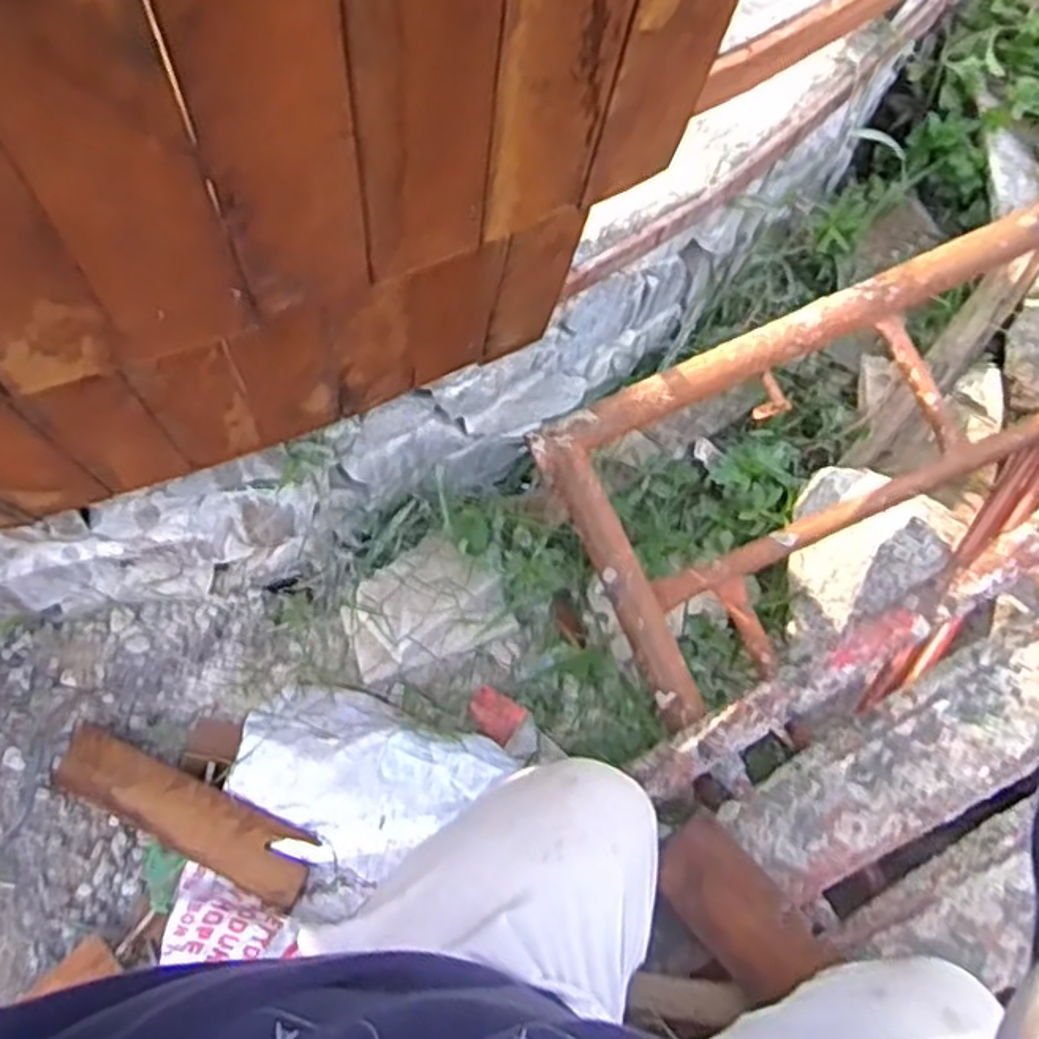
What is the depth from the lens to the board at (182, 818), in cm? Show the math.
Opposite edges: (62, 752), (306, 881)
True size across the view ~ 31.7 cm
Size in pixels = sqrt((306 - 62)**2 + (881 - 752)**2) = 276 px
Focal length ~ 920 px
Distance = focal length * true size / size in pixels = 920 * 31.7 / 276 = 105.7 cm
